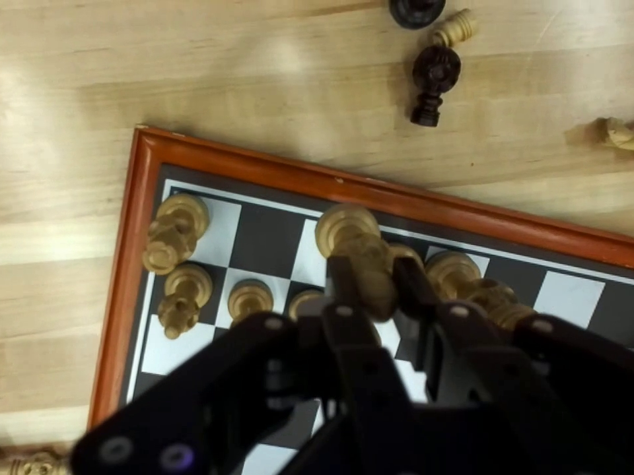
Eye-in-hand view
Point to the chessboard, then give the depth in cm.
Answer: <260, 169>, 29 cm
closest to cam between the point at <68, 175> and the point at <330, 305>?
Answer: point at <330, 305>
